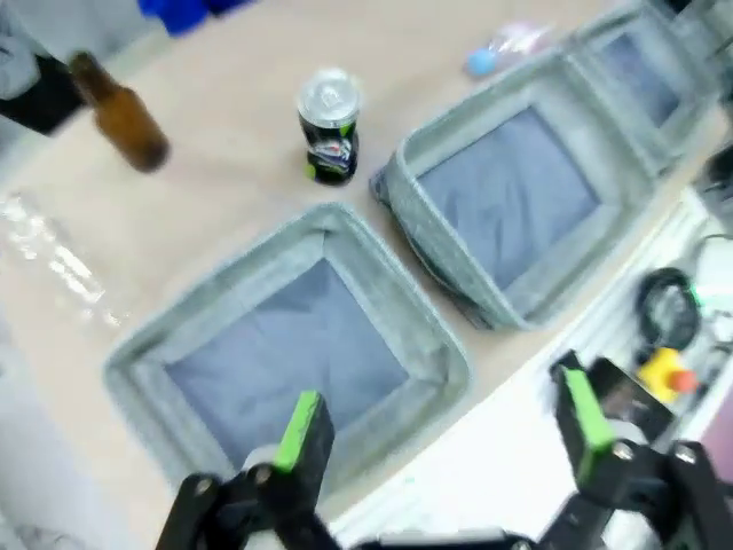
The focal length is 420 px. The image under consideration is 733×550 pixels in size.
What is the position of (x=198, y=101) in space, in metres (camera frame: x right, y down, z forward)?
(-0.206, -0.221, 0.448)

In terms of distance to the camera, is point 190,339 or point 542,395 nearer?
point 190,339

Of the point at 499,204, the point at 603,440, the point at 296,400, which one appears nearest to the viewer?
the point at 603,440

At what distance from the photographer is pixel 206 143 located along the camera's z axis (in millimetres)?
442

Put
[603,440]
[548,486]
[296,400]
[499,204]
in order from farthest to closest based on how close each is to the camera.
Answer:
[548,486], [499,204], [296,400], [603,440]

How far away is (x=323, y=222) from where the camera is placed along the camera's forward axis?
400 millimetres

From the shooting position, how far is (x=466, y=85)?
1.605 ft

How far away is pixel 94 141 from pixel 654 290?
892mm

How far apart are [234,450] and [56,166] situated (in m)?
0.419

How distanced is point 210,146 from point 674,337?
0.800 meters

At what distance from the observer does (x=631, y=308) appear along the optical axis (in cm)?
62.2

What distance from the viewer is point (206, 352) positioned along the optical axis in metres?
0.399

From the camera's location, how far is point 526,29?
517mm

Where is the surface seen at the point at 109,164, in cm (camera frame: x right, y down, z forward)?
(-31.4, -14.3, 42.5)

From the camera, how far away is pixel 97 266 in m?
0.407

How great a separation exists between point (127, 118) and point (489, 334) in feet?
1.455

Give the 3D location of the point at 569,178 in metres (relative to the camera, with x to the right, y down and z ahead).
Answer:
(0.260, -0.132, 0.478)

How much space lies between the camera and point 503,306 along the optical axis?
35.0cm

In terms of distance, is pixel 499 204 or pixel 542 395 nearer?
pixel 499 204

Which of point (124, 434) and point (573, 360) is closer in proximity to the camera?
point (124, 434)

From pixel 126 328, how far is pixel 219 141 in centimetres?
23.7

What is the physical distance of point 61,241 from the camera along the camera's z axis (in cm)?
40.5

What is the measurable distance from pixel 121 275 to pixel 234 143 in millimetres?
198
